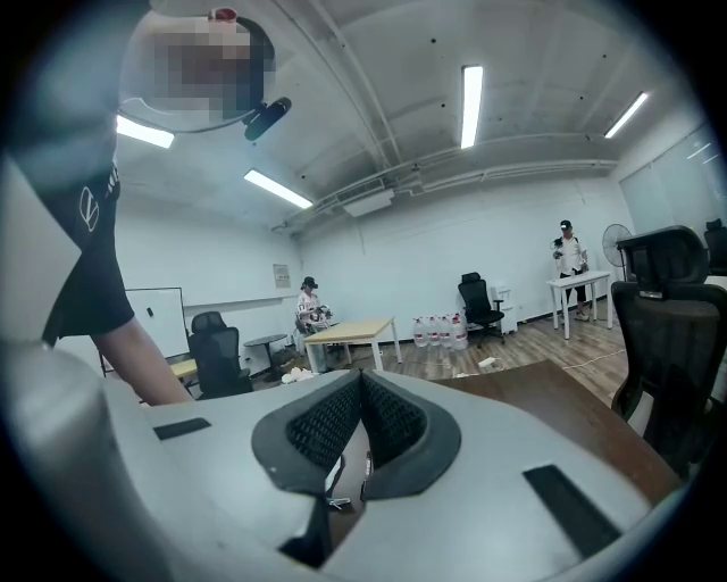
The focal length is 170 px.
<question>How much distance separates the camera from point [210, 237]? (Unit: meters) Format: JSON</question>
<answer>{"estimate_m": 2.336}</answer>
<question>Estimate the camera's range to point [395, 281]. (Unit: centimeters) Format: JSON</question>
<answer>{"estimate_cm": 341.5}</answer>
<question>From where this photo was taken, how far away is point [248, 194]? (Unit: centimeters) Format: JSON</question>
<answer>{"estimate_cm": 260.5}</answer>
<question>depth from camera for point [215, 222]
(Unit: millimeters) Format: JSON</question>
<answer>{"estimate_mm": 2423}</answer>
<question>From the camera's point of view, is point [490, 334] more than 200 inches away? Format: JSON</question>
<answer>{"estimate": false}</answer>
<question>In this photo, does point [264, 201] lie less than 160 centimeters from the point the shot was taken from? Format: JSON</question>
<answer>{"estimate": false}</answer>
